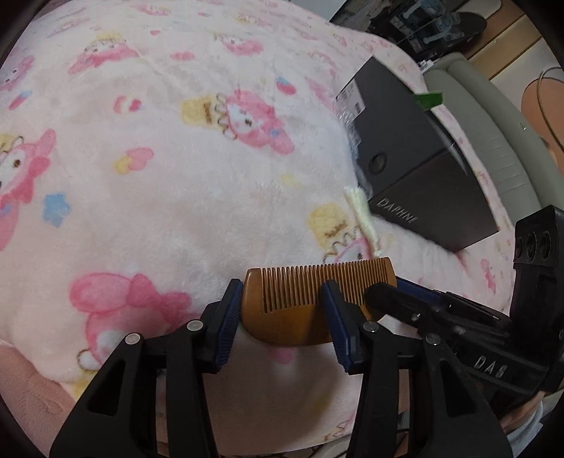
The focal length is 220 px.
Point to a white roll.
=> The camera can't see the white roll from here.
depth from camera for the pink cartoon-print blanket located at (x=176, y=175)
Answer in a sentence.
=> The depth is 4.9 inches.
